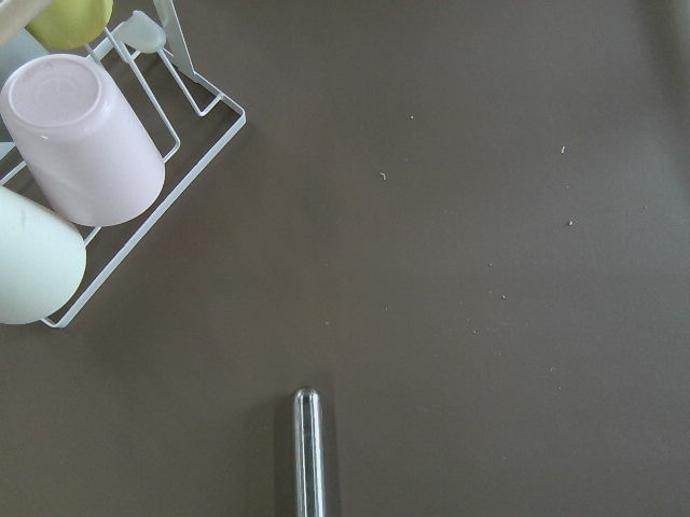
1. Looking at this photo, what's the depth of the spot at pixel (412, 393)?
Approximately 413 millimetres.
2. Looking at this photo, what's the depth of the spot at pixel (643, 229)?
Approximately 469 millimetres.
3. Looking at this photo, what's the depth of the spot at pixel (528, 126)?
Approximately 473 millimetres.
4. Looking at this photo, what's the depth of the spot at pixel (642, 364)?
Approximately 445 millimetres.
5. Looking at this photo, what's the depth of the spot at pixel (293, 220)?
Approximately 426 millimetres.
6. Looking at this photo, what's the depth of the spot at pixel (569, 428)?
Approximately 425 millimetres.
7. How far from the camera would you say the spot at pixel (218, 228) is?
I'd estimate 416 millimetres.
